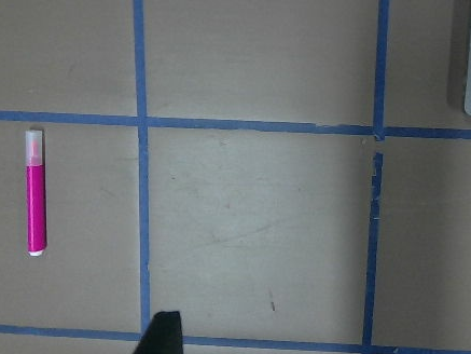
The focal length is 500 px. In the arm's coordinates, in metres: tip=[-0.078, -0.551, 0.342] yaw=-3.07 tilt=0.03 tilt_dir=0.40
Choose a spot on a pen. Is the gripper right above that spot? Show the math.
Pen: pixel (35, 137)
Spot straight below the gripper: (316, 154)
Error right in the image ≈ -0.286 m
Error up in the image ≈ 0.025 m
Image right, in the arm's axes = (cos(yaw), sin(yaw)) = (cos(-3.07), sin(-3.07)) = (-0.997, -0.072)
Image up, in the arm's axes = (-sin(yaw), cos(yaw)) = (0.072, -0.997)
Move = error right * image right + error up * image up = -0.286 * (-0.997, -0.072) + 0.025 * (0.072, -0.997) = (0.287, -0.004) m
New position = tip + move = (-0.078, -0.551) + (0.287, -0.004) = (0.209, -0.555) m
Distance to move = sqrt(0.287^2 + (-0.004)^2) = 0.287 m
Lined up (within 0.02 m)? 0.287 >= 0.02, so no
